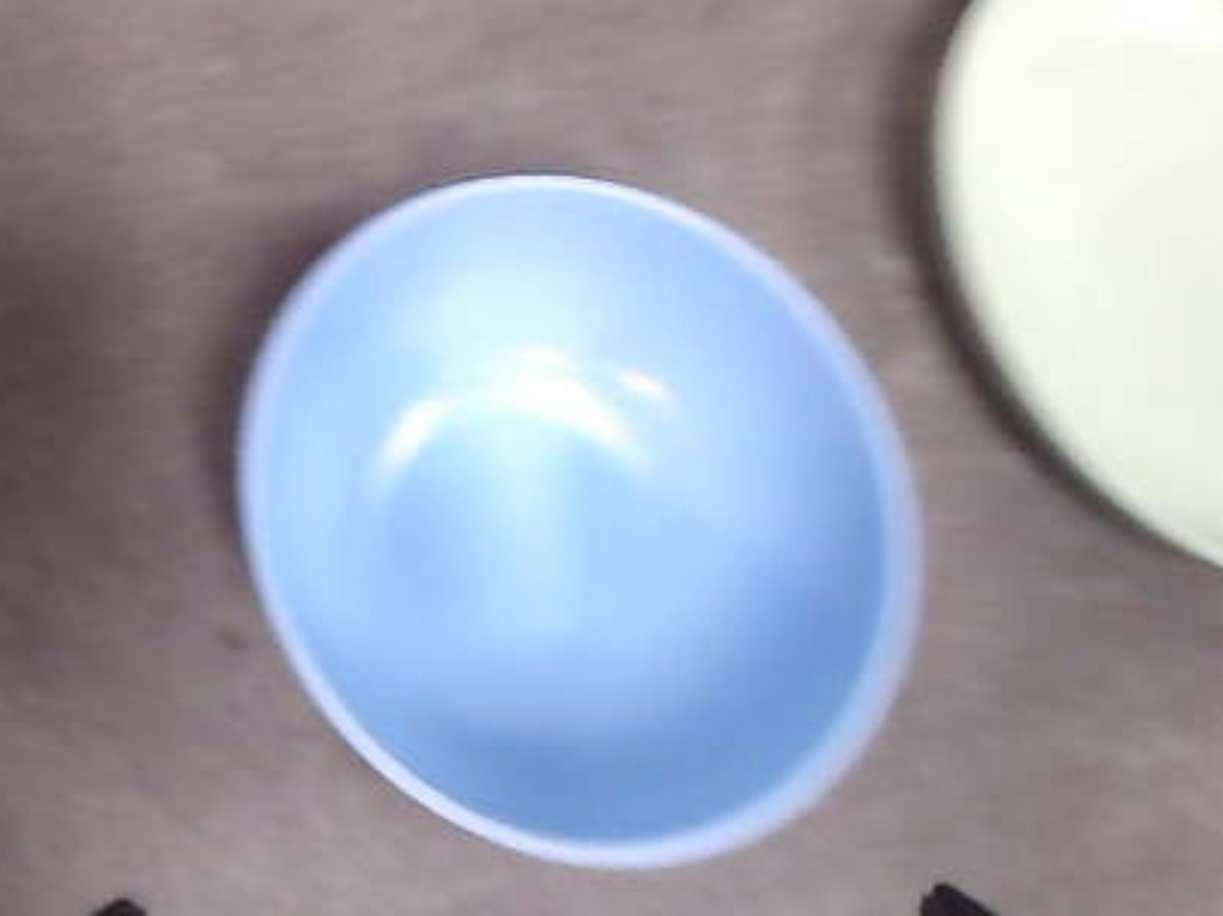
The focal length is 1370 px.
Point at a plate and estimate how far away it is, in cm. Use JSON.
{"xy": [1212, 238], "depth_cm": 40.3}
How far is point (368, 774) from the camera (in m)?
0.297
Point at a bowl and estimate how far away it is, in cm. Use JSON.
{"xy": [578, 517], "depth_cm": 31.3}
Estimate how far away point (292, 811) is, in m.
0.290
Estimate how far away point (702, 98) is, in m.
0.362
